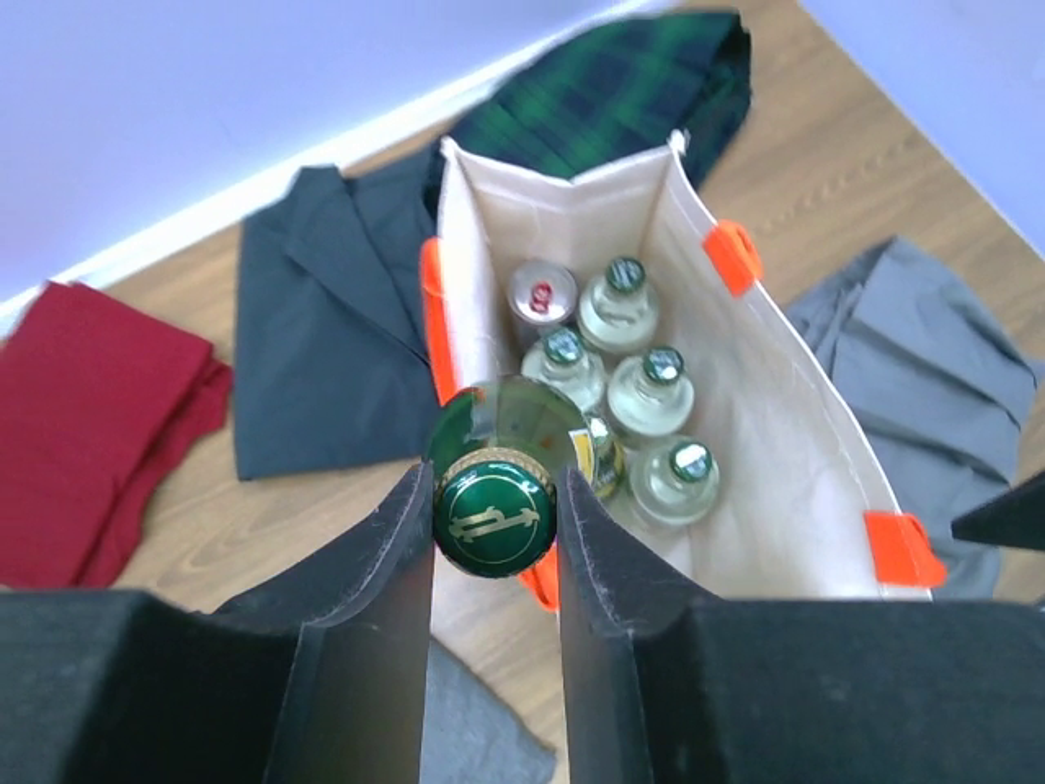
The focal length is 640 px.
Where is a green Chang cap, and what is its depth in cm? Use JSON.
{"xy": [495, 502], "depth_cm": 13.3}
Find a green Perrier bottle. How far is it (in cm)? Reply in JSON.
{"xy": [510, 432], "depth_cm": 17.0}
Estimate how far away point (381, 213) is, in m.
0.611
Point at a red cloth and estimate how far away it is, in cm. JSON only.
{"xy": [110, 391], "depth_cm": 60.2}
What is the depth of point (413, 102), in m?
0.709
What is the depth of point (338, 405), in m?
0.584
